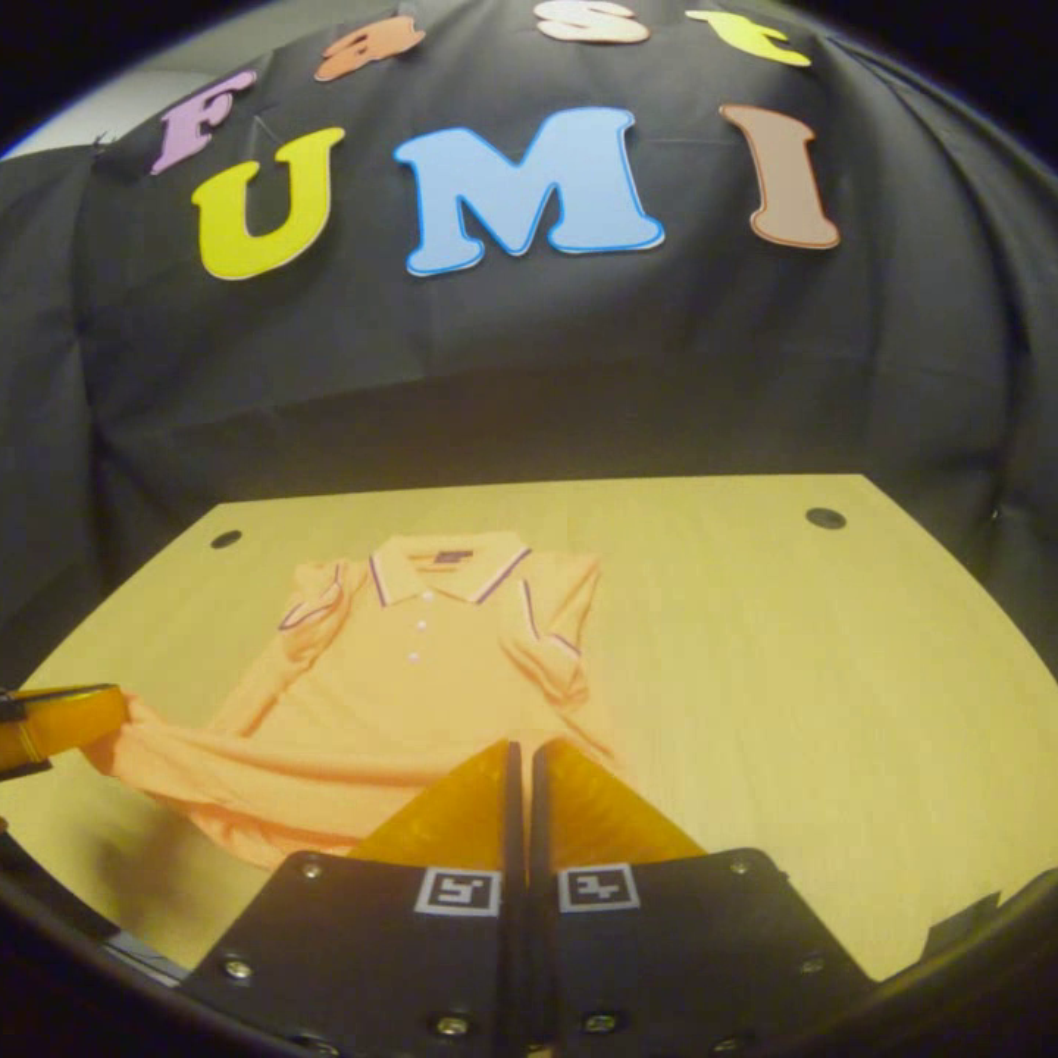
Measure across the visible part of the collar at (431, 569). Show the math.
Actual span ≈ 14.8 cm
Edges: (372, 572), (515, 566)
Span in the image = sqrt((515 - 372)^2 + (572 - 566)^2) = 143 px
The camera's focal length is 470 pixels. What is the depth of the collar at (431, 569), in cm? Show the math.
Distance from the camera = focal length * actual span / span in the image = 470 * 14.8 / 143 = 48.6 cm
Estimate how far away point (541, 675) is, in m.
0.317
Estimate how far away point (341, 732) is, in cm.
30.1
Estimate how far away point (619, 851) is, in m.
0.079
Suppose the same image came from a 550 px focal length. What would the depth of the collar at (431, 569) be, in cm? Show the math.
Distance from the camera = focal length * actual span / span in the image = 550 * 14.8 / 143 = 56.9 cm
